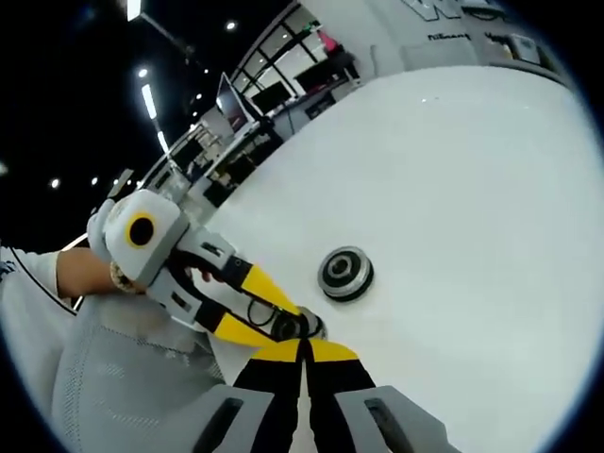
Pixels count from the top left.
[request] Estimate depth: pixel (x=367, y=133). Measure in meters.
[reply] 0.317 m
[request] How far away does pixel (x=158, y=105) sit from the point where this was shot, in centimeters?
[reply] 234.3 cm
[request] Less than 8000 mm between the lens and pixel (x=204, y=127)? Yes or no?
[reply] Yes
